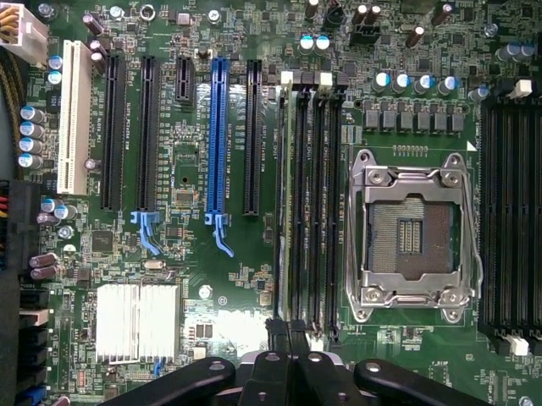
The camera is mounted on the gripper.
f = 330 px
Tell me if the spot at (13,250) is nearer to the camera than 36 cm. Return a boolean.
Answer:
true
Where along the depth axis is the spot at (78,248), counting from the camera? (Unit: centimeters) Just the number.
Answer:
19.7
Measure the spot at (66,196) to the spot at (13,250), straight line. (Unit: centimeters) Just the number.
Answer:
3.9
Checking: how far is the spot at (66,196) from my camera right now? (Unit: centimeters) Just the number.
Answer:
19.7
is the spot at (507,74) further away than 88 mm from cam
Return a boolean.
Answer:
true
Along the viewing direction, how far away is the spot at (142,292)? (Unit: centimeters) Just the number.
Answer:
19.0
